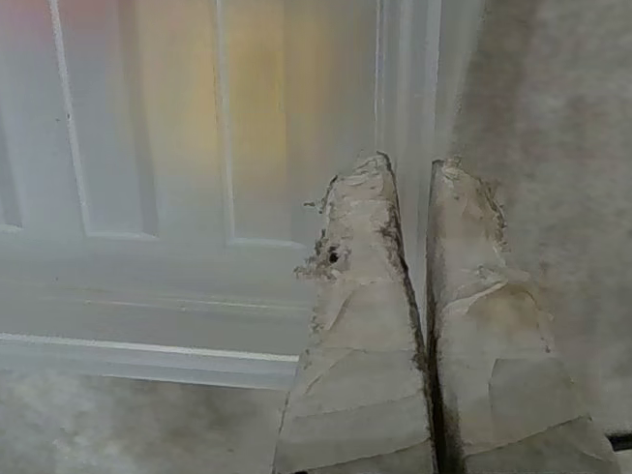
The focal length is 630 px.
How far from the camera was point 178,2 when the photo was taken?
195 mm

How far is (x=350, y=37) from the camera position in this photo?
19.0cm

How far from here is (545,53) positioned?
0.20m

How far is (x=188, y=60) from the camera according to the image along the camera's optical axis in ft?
0.67

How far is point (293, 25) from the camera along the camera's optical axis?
0.19m

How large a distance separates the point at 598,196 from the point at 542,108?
4.0 centimetres

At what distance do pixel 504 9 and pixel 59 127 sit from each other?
0.16 m

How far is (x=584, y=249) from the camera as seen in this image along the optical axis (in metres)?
0.23

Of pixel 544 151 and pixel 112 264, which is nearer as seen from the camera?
pixel 544 151

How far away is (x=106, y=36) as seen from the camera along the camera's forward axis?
0.670ft

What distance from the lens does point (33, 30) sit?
0.21 meters

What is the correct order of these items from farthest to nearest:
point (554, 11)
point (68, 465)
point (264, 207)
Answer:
point (68, 465)
point (264, 207)
point (554, 11)

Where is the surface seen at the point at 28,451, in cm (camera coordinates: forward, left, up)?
(34.8, 15.4, -11.5)

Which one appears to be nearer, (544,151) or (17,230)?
(544,151)

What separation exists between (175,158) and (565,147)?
0.14 metres

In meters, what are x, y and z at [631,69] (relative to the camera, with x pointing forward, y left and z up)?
(0.195, -0.103, 0.055)

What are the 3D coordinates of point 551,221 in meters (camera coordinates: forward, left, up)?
(0.227, -0.088, 0.006)

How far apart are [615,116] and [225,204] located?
0.14m

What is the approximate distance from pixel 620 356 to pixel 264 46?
18.8 centimetres

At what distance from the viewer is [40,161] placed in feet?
0.76

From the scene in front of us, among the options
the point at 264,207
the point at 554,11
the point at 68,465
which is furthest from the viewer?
the point at 68,465

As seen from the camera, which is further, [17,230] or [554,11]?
[17,230]

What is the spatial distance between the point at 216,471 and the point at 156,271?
0.14 metres
